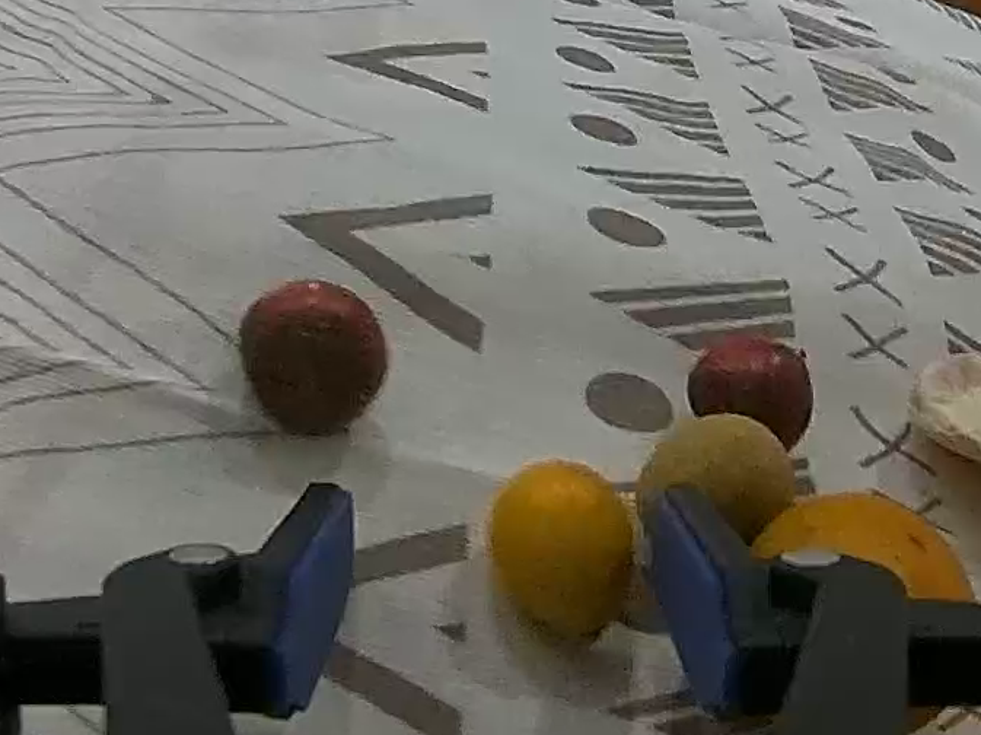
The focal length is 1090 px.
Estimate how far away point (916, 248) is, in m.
0.281
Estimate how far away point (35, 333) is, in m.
0.180
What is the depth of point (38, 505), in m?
0.155
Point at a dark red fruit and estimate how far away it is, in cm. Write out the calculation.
Position in the image: (312, 340)
Opposite edges: (280, 286), (349, 423)
Span in pixels = sqrt((349 - 280)^2 + (423 - 286)^2) = 153 px
Real span: about 2.6 cm
Distance from the camera = focal length * real span / span in pixels = 1090 * 2.6 / 153 = 18.5 cm
